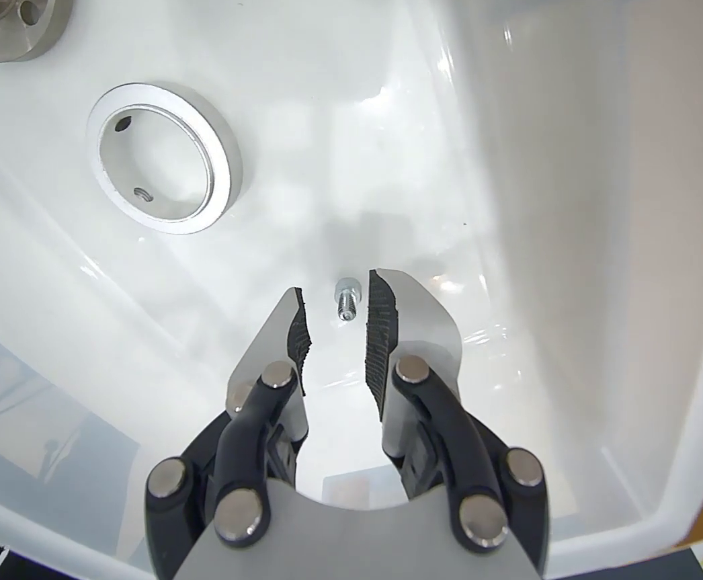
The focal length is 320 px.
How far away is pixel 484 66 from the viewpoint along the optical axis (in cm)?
9.3

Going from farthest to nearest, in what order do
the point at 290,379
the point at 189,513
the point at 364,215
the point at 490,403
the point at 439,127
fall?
the point at 490,403 > the point at 364,215 > the point at 439,127 > the point at 290,379 > the point at 189,513

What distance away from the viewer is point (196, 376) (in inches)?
7.52

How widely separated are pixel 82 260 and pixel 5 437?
0.604 ft

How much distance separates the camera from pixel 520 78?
0.089 metres

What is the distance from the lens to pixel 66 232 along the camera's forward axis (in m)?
0.141

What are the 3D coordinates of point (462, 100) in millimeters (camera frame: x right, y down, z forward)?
(35, -62, 103)

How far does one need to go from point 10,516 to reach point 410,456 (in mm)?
131

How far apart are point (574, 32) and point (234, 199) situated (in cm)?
11.8

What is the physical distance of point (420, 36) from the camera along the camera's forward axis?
9.5 cm

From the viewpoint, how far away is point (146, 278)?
0.502 feet

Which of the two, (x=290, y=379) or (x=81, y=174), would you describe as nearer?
(x=290, y=379)

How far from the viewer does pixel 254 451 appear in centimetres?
6.8

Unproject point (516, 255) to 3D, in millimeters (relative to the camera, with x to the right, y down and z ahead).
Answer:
(66, -13, 128)

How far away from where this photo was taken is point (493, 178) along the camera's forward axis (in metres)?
0.115

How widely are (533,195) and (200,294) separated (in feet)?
0.484

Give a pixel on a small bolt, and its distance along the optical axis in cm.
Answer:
(347, 299), 14.4 cm

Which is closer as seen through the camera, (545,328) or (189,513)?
(189,513)
